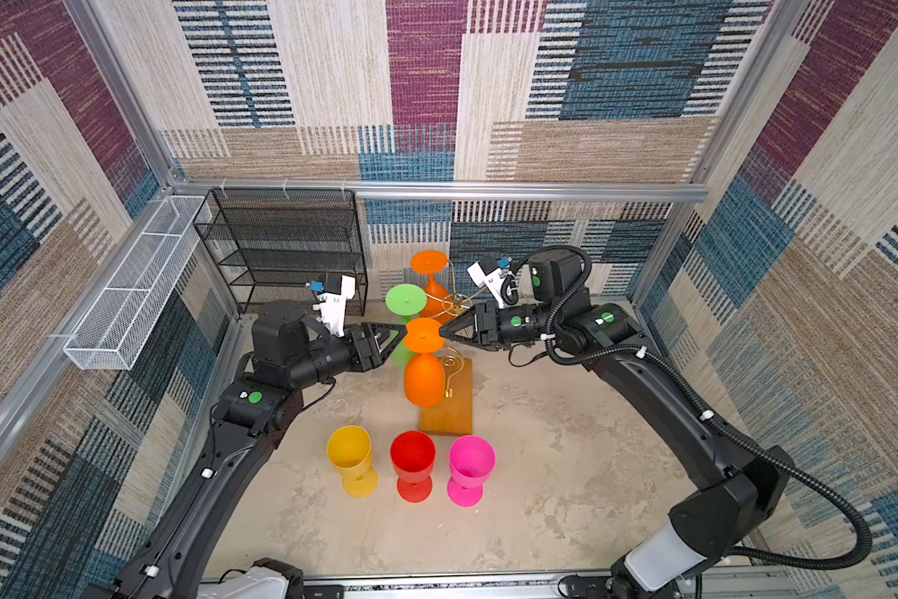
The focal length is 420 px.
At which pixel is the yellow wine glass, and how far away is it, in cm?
(345, 450), 80.6 cm
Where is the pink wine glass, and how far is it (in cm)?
(473, 459), 81.1 cm
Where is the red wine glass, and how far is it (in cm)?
(413, 463), 75.0 cm
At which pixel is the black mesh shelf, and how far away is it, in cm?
(280, 243), 111.0 cm
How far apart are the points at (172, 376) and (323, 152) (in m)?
0.61
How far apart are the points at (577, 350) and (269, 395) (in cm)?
38.5
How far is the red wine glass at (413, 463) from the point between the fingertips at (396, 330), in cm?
24.9
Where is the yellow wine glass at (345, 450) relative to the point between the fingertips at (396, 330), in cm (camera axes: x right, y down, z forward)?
-10.5, 22.6, 13.3
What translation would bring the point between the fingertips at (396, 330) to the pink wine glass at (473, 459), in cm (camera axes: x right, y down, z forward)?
14.1, 24.5, 13.7
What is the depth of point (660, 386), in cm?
48.4
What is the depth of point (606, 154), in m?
0.94
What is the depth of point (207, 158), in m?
0.92
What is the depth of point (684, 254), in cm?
105.2
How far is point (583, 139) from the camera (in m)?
0.91
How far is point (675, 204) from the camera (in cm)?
103.8
